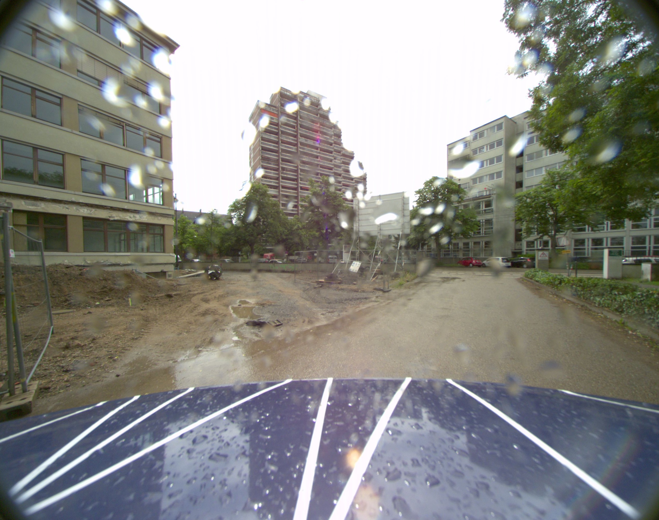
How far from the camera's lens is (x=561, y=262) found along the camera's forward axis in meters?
29.4

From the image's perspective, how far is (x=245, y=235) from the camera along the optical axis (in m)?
31.5

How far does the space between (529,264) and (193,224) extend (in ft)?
184

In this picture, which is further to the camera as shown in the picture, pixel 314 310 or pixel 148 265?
pixel 148 265

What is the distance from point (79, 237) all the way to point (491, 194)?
50.8 m

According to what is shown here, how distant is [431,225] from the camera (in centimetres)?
3338

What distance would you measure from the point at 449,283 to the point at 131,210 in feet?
79.6

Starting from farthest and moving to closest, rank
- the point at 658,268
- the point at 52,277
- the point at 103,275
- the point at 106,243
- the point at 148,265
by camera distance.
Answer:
the point at 148,265, the point at 106,243, the point at 658,268, the point at 103,275, the point at 52,277

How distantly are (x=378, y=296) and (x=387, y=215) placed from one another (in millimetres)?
11327

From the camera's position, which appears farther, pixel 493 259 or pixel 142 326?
pixel 493 259

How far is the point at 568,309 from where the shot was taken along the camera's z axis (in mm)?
6662

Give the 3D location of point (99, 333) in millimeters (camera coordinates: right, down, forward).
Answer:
(-5425, 1660, 5428)

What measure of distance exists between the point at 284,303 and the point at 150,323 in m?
4.23

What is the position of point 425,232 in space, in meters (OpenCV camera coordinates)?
(14.22, -4.44, 34.60)

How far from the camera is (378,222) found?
20016 millimetres

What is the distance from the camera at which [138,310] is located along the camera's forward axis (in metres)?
7.51

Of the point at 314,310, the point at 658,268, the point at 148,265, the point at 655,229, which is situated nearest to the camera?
the point at 314,310

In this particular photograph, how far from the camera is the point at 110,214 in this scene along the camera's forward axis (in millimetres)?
17562

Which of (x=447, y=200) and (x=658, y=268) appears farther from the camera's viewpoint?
(x=447, y=200)

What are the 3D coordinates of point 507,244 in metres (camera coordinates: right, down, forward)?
(30.85, -3.10, 40.39)

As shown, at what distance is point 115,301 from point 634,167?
15529mm

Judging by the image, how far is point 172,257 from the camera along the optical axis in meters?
21.2

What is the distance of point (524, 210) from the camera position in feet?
110
